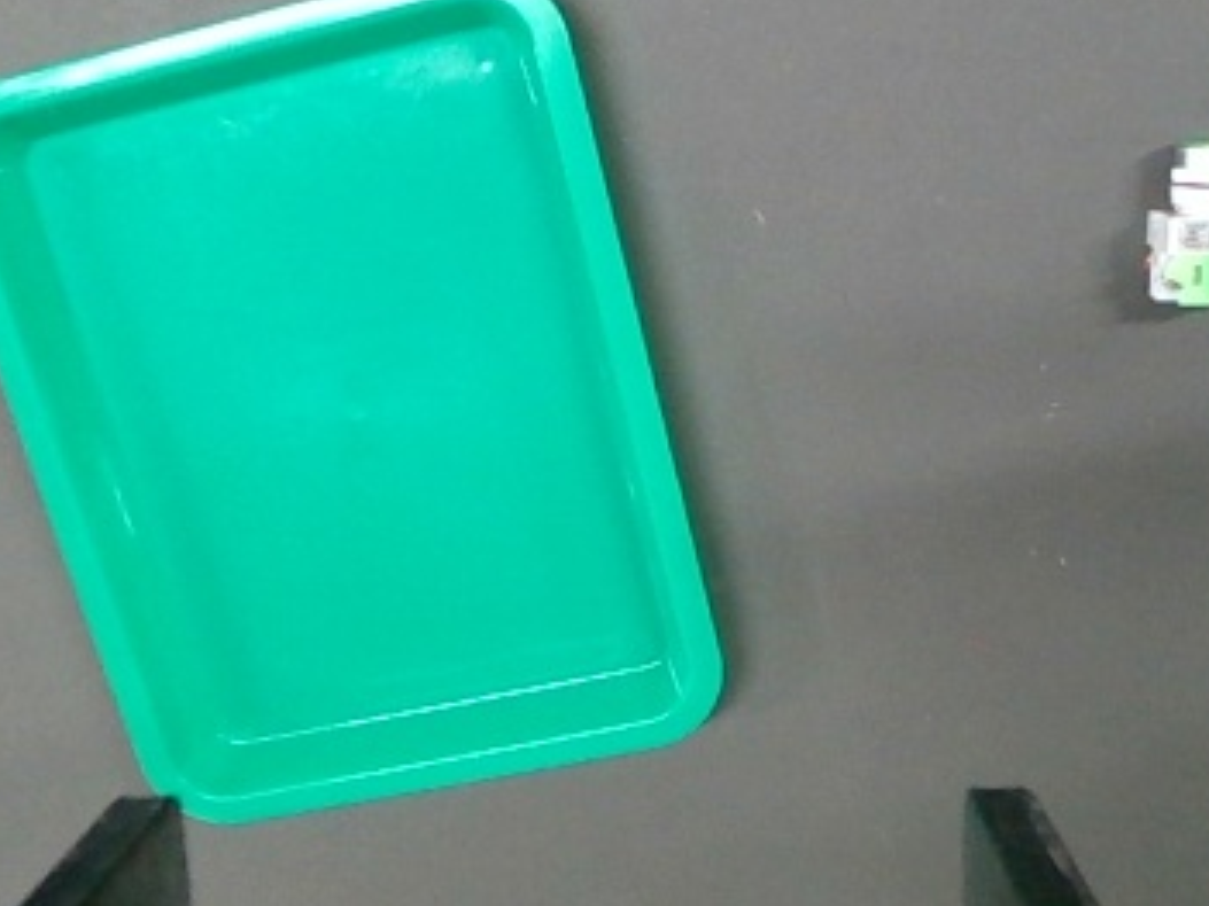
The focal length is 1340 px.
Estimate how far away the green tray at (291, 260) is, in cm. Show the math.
Actual size: about 32.9 cm
Opposite edges: (229, 22), (424, 786)
Apparent size = sqrt((424 - 229)^2 + (786 - 22)^2) = 788 px
Distance = focal length * actual size / apparent size = 1340 * 32.9 / 788 = 55.9 cm
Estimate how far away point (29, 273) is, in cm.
55.1
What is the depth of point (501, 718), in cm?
59.0
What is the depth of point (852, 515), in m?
0.571
